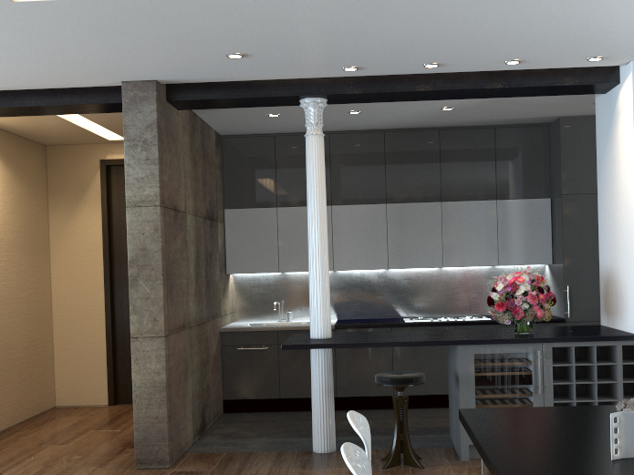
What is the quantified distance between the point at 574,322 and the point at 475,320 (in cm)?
101

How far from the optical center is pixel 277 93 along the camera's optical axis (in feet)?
21.4

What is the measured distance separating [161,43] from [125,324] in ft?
15.6

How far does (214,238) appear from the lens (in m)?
8.41

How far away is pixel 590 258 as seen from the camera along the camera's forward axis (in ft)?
27.1

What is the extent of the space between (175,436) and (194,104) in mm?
2707

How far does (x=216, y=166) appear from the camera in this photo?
28.5 ft

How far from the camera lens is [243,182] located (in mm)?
8952

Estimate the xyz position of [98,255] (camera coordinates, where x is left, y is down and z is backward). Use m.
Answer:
(2.49, 0.21, -9.28)

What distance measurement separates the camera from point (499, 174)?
8.78 metres

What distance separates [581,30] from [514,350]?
93.3 inches

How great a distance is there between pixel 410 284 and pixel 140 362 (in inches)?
151

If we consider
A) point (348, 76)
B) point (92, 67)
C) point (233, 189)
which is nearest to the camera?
point (92, 67)

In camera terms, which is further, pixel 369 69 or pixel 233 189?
pixel 233 189

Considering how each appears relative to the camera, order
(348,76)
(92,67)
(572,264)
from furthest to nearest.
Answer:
1. (572,264)
2. (348,76)
3. (92,67)

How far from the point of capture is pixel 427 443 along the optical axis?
6.74 meters

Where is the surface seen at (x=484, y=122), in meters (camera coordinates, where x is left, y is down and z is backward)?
(-1.78, -1.22, -8.62)

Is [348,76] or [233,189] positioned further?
[233,189]

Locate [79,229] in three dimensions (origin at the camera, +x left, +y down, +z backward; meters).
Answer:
(2.70, -0.09, -9.30)

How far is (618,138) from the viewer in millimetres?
6416

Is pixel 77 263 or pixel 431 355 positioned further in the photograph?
pixel 77 263

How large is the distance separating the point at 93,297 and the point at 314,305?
3678 millimetres

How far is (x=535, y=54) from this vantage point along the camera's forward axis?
581 centimetres
